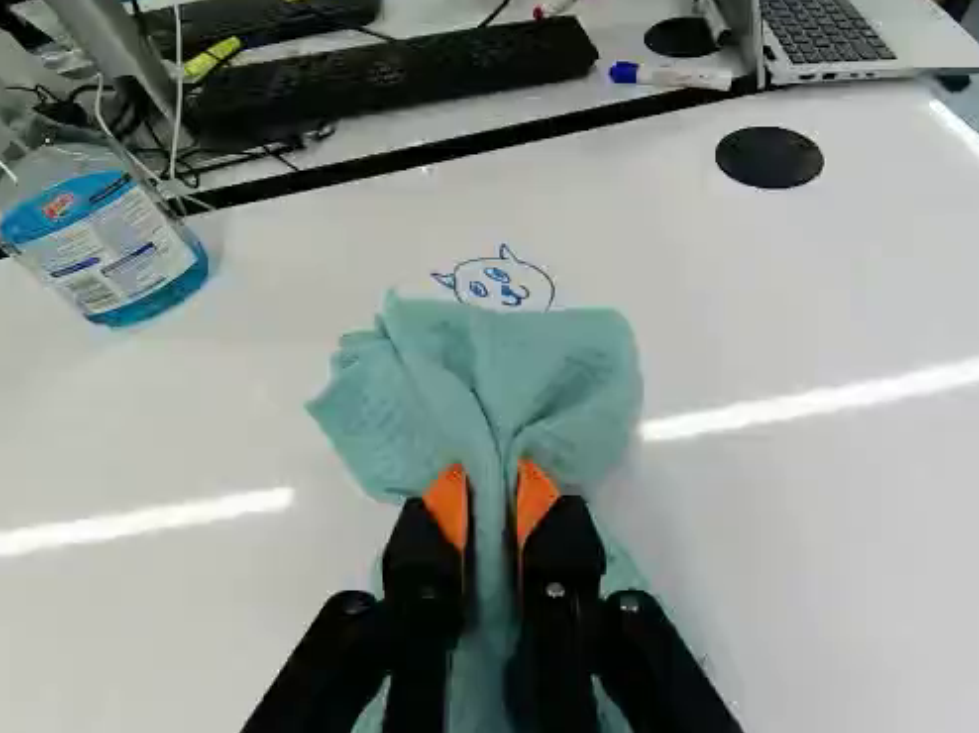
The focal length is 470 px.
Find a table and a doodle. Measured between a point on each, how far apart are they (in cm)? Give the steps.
Table: at (867, 563), depth ≈ 25.8 cm
Doodle: at (502, 284), depth ≈ 38.8 cm
Offset in the image plane ≈ 27.0 cm
Depth offset = 38.8 - 25.8 = 13.0 cm
Total distance = sqrt(offset in the image plane^2 + depth offset^2) = sqrt(27.0^2 + 13.0^2) = 30.0 cm
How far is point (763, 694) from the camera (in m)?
0.234
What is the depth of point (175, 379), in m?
0.377
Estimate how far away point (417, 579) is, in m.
0.126
